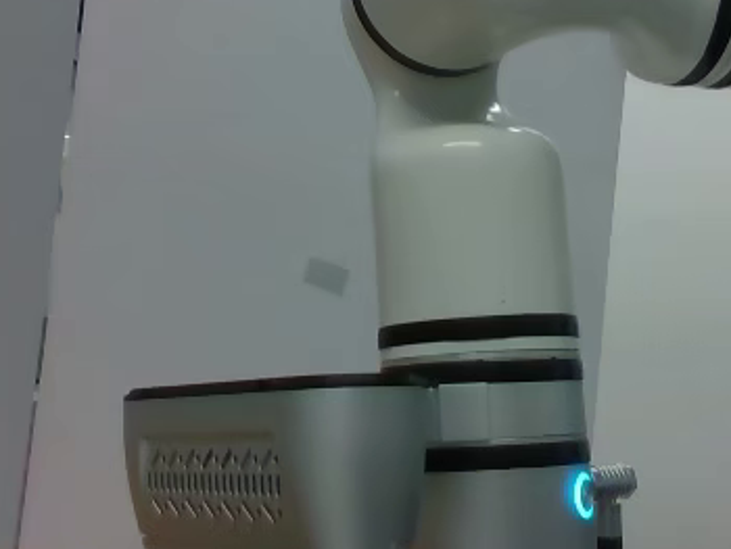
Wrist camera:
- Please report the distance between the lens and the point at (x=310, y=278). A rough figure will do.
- approx. 36 in
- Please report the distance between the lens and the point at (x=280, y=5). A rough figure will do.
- approx. 36 in
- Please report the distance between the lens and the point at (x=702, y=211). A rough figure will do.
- approx. 93 in
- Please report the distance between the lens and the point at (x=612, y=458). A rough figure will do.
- approx. 96 in
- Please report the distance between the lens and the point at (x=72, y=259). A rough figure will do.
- approx. 36 in
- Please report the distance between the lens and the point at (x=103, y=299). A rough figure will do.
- approx. 36 in
